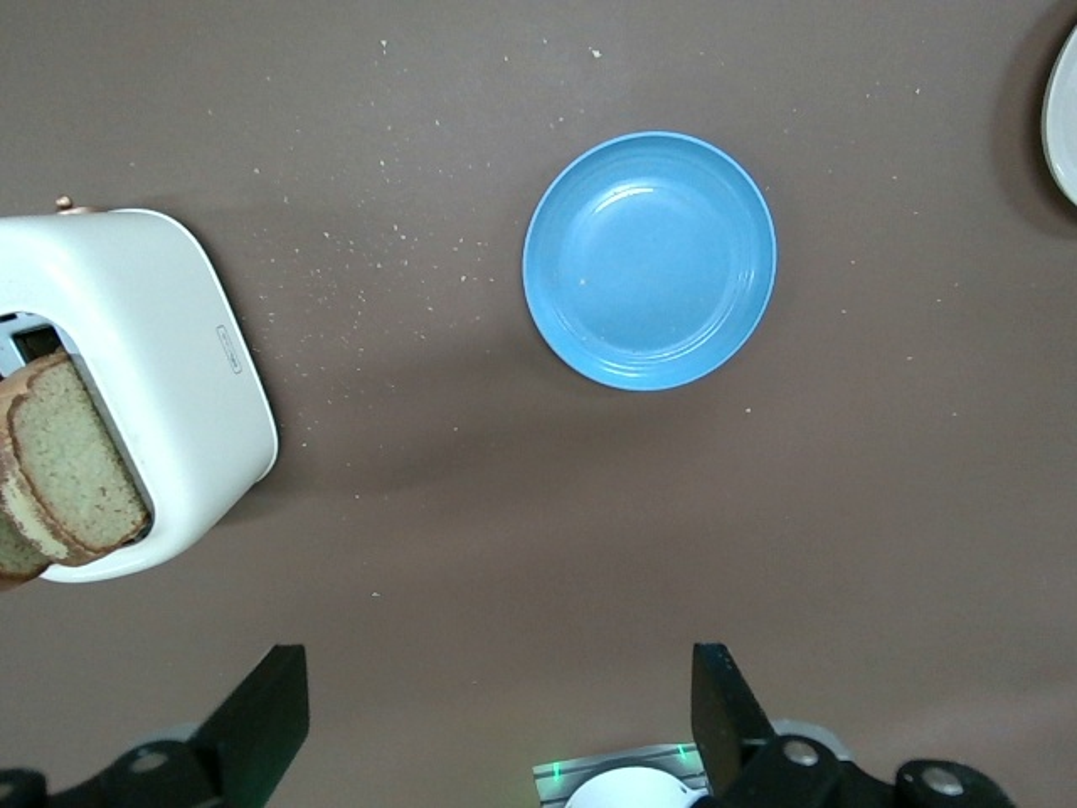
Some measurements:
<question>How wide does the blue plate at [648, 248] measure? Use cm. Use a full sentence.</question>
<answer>The estimated width of the blue plate at [648, 248] is 19.7 cm.</answer>
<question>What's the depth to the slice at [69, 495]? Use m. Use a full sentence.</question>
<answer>Relative to the camera, the slice at [69, 495] sits at a depth of 0.343 m.</answer>
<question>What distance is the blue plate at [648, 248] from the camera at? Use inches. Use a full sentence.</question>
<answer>The z-distance from the camera to the blue plate at [648, 248] is 20.4 in.</answer>
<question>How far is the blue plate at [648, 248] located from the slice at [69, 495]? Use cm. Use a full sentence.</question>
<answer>From the blue plate at [648, 248] to the slice at [69, 495] it is 41.6 cm.</answer>
